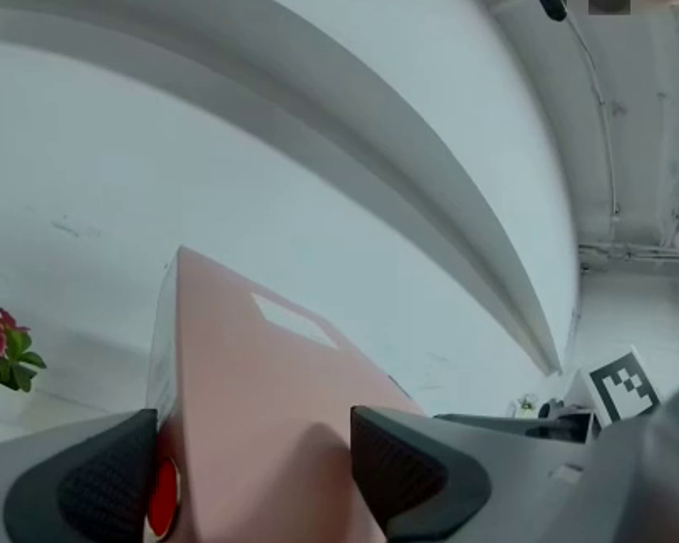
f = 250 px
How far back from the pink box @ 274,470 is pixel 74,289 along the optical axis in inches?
7.4
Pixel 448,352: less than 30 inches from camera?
Nope
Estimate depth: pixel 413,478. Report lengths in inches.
2.3
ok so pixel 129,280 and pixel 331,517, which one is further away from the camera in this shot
pixel 129,280
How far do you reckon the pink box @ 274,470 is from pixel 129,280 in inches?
15.9
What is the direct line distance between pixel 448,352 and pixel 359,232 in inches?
24.6
